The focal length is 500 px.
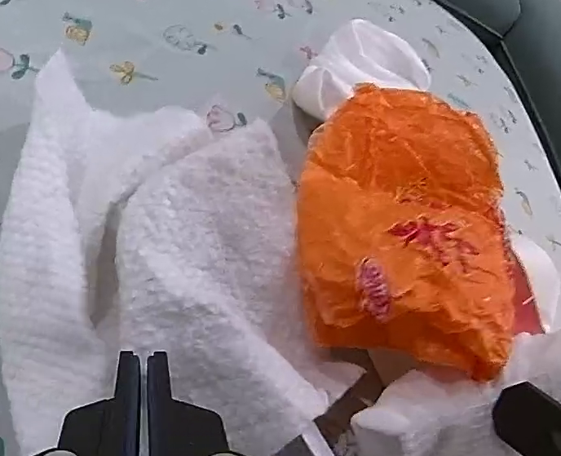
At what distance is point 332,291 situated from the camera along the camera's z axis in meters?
0.146

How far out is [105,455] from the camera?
0.077 m

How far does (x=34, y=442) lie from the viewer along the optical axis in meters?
0.108

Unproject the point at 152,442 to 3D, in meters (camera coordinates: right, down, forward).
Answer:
(-0.022, 0.039, 0.084)

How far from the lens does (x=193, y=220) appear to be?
5.55 inches

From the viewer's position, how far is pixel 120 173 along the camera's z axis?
143 mm

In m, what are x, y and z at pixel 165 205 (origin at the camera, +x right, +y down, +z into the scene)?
(-0.032, -0.006, 0.138)

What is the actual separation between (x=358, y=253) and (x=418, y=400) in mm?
47

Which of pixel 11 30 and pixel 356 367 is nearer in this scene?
pixel 356 367

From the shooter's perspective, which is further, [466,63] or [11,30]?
[466,63]

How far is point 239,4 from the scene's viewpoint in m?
0.266

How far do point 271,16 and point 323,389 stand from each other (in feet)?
0.717

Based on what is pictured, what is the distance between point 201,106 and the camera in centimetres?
21.0

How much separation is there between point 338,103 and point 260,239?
94mm

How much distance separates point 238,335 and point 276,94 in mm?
145

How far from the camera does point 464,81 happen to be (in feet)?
1.180

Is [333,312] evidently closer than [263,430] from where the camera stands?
No
